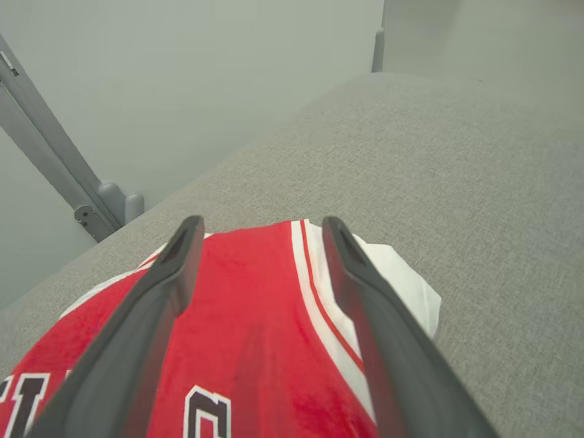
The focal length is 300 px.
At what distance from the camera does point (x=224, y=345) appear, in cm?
Roughly 15.6 cm from the viewpoint.

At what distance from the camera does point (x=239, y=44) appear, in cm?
Roughly 62.3 cm from the viewpoint.

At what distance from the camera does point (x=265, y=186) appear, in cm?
Roughly 32.4 cm from the viewpoint.

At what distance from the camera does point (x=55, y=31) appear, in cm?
Roughly 37.9 cm from the viewpoint.

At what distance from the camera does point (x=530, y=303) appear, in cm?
Roughly 22.4 cm from the viewpoint.

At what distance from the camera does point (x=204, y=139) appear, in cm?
Roughly 67.6 cm from the viewpoint.

